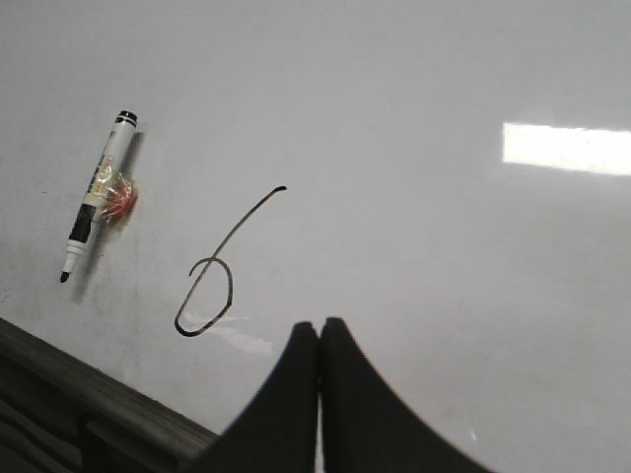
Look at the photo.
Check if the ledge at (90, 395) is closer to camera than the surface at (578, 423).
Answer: No
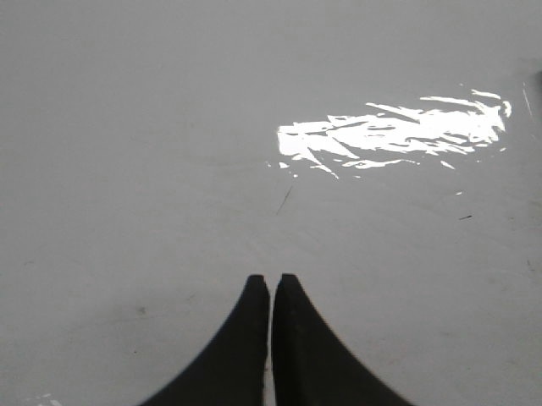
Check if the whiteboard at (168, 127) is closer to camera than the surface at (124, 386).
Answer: No
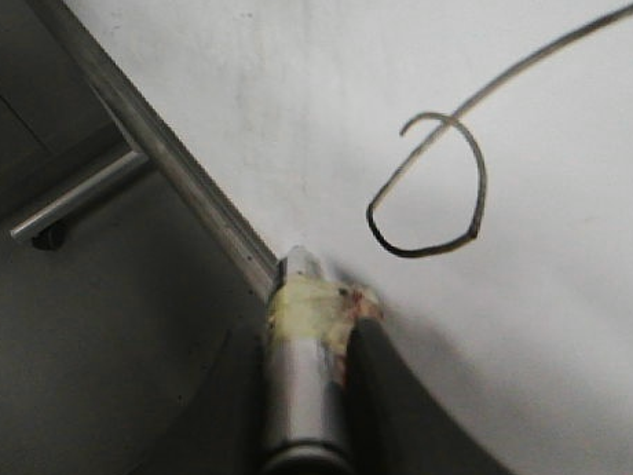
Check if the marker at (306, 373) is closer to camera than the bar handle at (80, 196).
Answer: Yes
